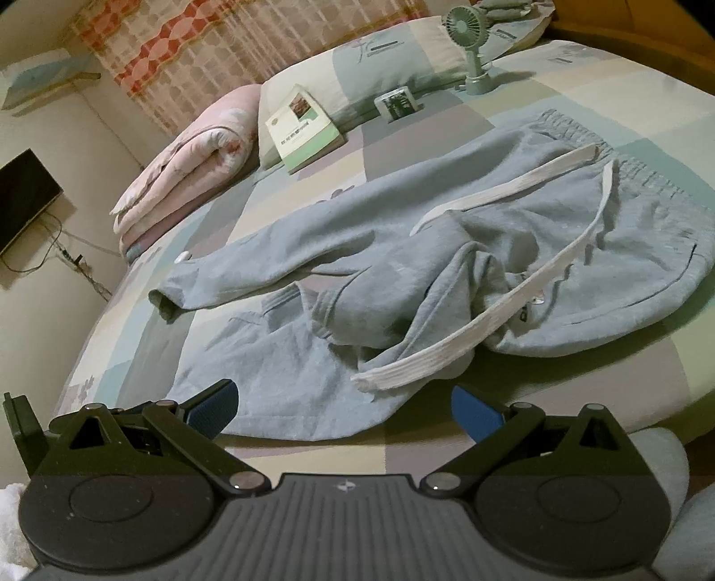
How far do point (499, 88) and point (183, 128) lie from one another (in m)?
2.57

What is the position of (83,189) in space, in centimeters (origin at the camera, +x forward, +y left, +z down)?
(162.6, 180.4, -79.7)

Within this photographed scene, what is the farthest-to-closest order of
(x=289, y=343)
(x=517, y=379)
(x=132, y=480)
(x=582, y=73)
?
(x=582, y=73), (x=289, y=343), (x=517, y=379), (x=132, y=480)

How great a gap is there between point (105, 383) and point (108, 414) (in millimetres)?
775

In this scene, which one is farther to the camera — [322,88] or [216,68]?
[216,68]

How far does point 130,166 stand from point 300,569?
2.93 meters

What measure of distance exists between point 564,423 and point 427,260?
162mm

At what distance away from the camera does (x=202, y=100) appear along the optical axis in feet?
6.73

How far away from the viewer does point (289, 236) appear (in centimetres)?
46.3

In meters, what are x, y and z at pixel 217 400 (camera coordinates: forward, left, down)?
(0.111, 0.048, 0.034)

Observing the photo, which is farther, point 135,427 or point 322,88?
point 322,88

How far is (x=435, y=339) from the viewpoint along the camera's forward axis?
0.664 ft

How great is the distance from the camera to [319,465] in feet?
0.82

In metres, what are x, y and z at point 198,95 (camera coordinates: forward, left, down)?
(2.015, 1.167, -1.642)

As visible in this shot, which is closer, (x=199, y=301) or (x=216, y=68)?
(x=199, y=301)

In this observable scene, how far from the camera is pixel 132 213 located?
1.16 meters

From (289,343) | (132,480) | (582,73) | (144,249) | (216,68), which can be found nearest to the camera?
(132,480)

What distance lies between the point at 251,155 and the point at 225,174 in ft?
0.36

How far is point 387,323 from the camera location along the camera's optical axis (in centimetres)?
21.6

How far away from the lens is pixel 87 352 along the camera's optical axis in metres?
0.90

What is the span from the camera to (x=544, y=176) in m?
0.28

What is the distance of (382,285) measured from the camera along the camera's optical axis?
21.7cm

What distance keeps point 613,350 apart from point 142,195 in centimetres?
145.3
